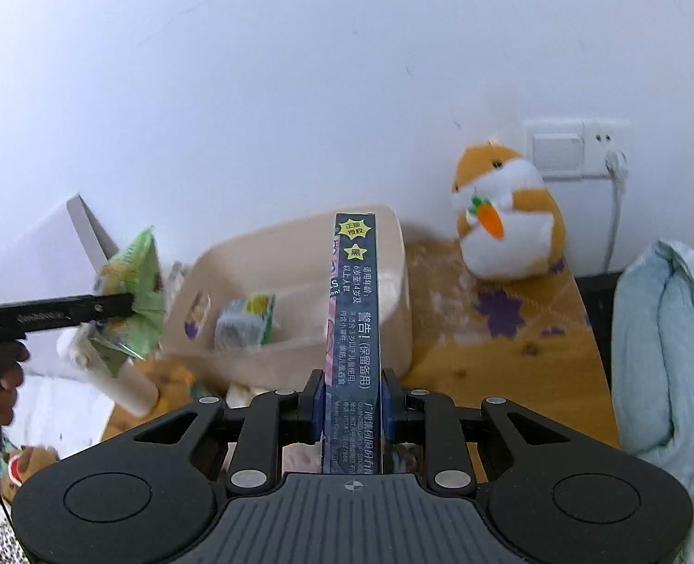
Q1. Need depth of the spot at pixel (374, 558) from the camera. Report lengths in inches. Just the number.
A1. 1.5

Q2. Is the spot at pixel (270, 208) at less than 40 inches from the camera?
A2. Yes

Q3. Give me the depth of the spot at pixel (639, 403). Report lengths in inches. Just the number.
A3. 11.4

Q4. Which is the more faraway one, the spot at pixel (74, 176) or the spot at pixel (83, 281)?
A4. spot at pixel (83, 281)

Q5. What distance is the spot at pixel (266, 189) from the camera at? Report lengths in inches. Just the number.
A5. 20.0

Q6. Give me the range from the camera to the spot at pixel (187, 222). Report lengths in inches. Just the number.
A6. 22.6

